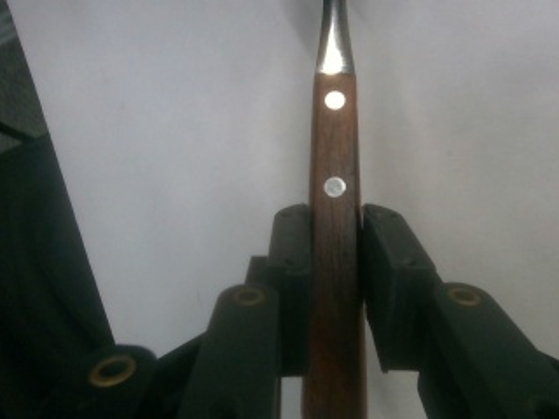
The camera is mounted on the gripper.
- Please estimate how far the point at column 357, row 51 lies from the brown wooden handle at column 334, row 166. (in centimeters)
- ~8.8 cm
- What's the depth to the brown wooden handle at column 334, row 166 (centimeters)?
- 9.0 cm, roughly.
- Say the depth of the point at column 186, row 206. (in centimeters)
- 15.3 cm from the camera.
- Assess if the point at column 271, row 154 is at a larger distance from the camera than the point at column 9, row 192.
- No
